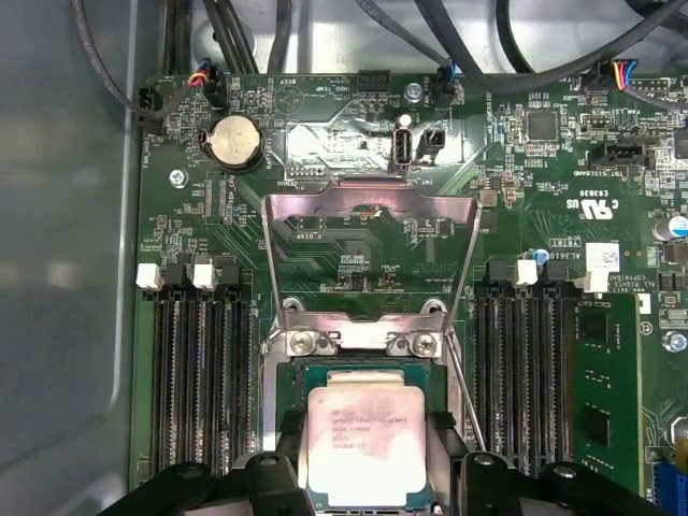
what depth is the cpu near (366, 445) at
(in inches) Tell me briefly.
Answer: Approximately 6.1 inches.
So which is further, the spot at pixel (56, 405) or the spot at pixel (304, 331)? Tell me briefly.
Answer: The spot at pixel (304, 331) is the farther one.
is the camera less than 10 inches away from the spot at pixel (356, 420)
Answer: yes
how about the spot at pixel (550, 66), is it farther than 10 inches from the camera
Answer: no
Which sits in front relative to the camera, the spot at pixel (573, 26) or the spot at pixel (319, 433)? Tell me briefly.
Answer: The spot at pixel (319, 433) is in front.
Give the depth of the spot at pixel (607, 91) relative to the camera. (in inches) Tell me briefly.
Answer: 6.7 inches.
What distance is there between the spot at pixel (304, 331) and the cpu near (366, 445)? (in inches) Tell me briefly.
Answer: That's roughly 1.9 inches.
